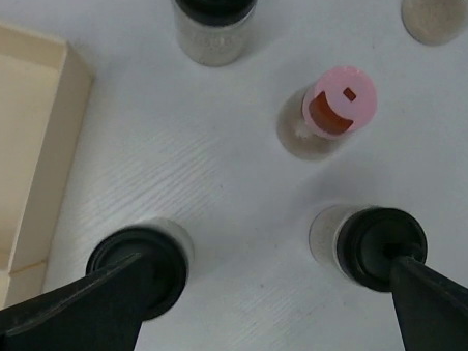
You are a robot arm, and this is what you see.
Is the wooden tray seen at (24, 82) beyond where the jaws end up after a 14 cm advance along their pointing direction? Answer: Yes.
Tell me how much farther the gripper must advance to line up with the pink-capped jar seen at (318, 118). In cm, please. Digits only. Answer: 15
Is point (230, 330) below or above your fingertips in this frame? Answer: Below.
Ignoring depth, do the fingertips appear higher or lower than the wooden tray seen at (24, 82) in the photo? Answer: Lower.
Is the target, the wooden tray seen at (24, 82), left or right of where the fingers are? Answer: left
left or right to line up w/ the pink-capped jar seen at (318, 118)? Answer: right
